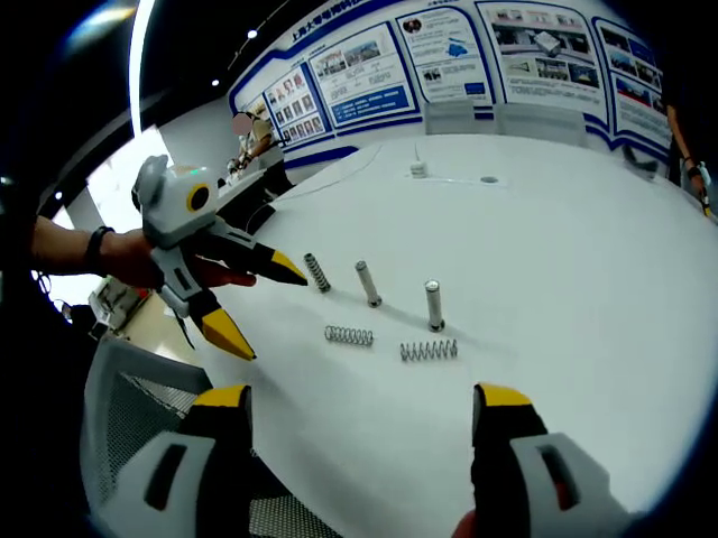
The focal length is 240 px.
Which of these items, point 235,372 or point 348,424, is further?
point 235,372

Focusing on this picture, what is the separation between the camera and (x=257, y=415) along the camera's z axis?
0.648ft

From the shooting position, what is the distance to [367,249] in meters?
0.361

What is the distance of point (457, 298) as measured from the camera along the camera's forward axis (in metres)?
0.240

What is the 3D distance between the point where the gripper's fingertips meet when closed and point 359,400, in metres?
0.079

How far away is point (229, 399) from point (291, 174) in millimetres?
4208

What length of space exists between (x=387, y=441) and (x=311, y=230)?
0.416 meters

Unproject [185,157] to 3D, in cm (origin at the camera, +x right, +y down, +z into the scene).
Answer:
(-324.2, -219.7, 297.3)

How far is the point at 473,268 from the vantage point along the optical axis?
265mm

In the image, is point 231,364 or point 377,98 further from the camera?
point 377,98

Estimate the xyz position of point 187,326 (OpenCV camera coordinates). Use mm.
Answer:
(-343, 96, 362)

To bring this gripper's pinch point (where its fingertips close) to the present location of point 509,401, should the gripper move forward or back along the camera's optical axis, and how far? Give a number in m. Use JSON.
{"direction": "back", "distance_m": 0.049}

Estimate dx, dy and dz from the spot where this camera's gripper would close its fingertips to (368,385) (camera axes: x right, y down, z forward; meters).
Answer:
(0.001, 0.035, 0.073)

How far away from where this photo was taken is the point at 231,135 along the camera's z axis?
3.515 metres

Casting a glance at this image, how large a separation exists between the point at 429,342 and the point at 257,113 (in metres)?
4.431

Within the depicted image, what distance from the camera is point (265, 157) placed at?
207.0cm

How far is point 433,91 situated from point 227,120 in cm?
404.8

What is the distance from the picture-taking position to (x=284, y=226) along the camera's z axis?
547 mm

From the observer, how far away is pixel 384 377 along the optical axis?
20.0 cm

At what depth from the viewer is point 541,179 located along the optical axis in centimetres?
38.4

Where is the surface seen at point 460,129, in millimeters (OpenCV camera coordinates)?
(784, -1201, 1519)

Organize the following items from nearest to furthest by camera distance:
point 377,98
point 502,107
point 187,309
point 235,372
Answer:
point 187,309 → point 235,372 → point 502,107 → point 377,98

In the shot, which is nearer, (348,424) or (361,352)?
(348,424)

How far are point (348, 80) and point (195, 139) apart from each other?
319.5 cm

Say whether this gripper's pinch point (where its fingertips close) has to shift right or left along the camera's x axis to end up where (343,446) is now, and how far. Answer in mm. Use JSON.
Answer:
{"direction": "left", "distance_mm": 20}

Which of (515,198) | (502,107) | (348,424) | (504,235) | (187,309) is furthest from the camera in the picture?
(502,107)

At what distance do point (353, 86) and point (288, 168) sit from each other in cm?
204.1
